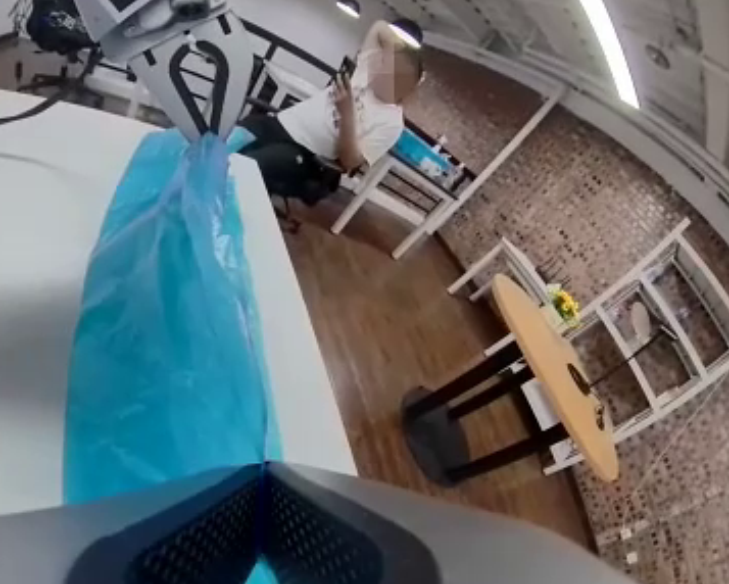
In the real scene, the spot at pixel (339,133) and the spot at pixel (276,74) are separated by 1.13 m, point to point.
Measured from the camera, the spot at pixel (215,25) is 0.17 m away.
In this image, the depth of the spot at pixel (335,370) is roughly 1.46 m.
